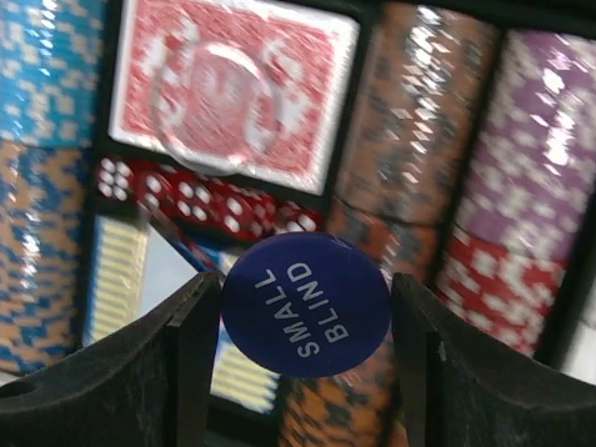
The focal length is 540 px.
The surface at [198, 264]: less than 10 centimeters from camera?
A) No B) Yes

A

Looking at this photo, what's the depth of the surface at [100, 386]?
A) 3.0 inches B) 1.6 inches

A

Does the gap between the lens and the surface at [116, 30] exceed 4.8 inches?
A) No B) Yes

B

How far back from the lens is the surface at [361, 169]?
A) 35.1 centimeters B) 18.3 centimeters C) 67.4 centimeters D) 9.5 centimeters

B

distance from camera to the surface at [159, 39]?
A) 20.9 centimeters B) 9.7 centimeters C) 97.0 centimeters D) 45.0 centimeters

A

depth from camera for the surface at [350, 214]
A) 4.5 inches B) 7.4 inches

B

